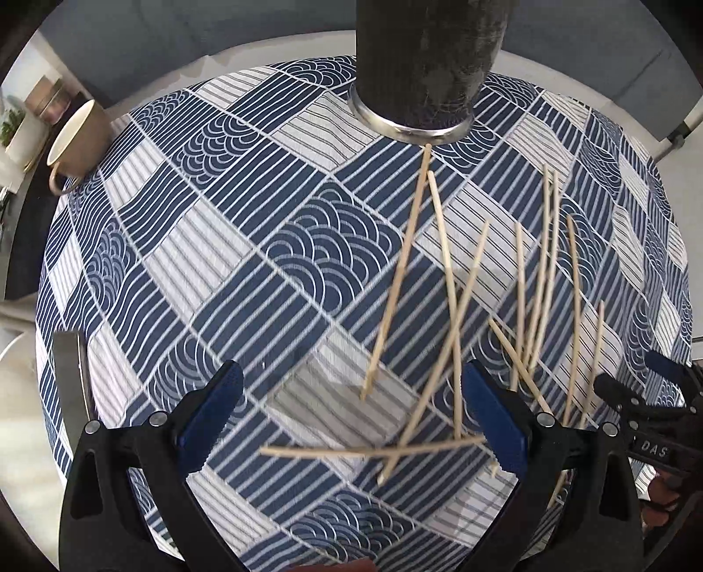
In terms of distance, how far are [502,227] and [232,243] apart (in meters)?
0.20

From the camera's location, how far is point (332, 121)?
198 mm

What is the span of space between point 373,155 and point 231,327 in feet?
0.53

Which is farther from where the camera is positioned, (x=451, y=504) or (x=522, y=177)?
(x=522, y=177)

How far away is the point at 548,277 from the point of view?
0.553 feet

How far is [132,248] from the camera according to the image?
0.18m

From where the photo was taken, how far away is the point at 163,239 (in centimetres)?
17.9

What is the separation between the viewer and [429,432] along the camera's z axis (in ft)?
0.49

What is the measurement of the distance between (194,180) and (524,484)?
26.7 centimetres

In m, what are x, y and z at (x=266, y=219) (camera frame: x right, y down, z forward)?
(-0.059, -0.047, 0.180)

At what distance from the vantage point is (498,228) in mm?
177

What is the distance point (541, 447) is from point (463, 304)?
4.45 inches

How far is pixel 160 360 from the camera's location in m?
0.16

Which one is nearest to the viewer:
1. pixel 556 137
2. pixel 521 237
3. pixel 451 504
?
pixel 451 504

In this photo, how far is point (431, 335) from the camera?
0.16 meters

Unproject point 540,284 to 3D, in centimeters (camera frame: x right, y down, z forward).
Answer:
(14.1, -0.1, 16.5)

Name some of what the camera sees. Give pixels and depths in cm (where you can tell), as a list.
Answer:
- desk [246, 211]: 18.2 cm
- chopsticks [455, 327]: 15.9 cm
- dark holder [429, 62]: 12.0 cm
- dark phone [73, 387]
- cup [77, 145]
